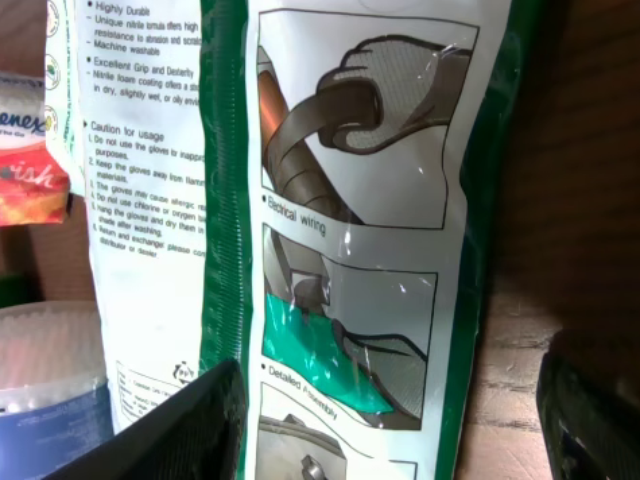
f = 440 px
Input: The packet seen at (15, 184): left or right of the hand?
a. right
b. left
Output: b.
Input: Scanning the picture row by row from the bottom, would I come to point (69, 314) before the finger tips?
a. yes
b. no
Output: b.
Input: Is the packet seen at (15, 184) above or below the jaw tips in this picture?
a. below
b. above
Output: b.
